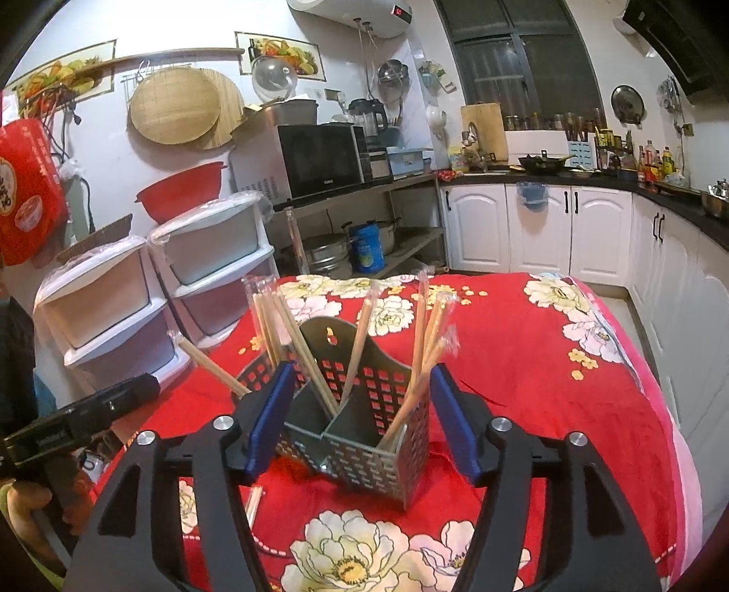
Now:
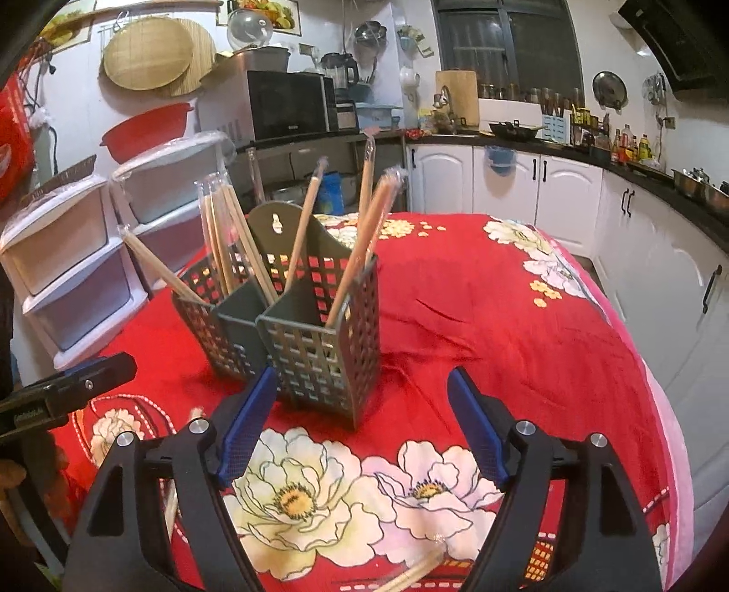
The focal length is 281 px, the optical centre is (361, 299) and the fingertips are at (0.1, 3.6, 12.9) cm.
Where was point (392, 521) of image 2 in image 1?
[432, 585]
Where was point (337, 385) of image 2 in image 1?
[392, 482]
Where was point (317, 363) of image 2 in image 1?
[375, 468]
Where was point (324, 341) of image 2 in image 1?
[383, 458]
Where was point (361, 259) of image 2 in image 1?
[417, 391]
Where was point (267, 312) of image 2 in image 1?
[329, 428]
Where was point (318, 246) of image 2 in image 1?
[372, 360]
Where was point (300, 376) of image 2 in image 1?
[358, 472]
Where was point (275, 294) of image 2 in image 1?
[334, 400]
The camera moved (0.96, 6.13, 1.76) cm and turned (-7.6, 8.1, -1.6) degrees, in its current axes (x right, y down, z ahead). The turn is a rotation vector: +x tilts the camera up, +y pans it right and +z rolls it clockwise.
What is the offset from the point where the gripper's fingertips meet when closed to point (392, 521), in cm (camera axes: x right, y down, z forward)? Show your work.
In image 1: (432, 585)
Lens distortion: too large to triangulate
Depth by eye ~ 14.4 cm
Right of the camera ~ 2.1 cm
Down from the camera ~ 15.0 cm
Offset = (right, down, depth) - fingertips = (2.1, 15.0, 14.4) - (0.1, 3.6, 12.9) = (2.0, 11.4, 1.5) cm
Is that point where the fingertips would close? no
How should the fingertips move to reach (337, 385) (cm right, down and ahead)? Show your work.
In image 1: (392, 482)
Lens distortion: too large to triangulate
Depth by eye ~ 19.3 cm
Right of the camera ~ -1.7 cm
Down from the camera ~ 6.2 cm
Offset = (right, down, depth) - fingertips = (-1.7, 6.2, 19.3) - (0.1, 3.6, 12.9) = (-1.8, 2.6, 6.4) cm
Is that point where the fingertips would close? no
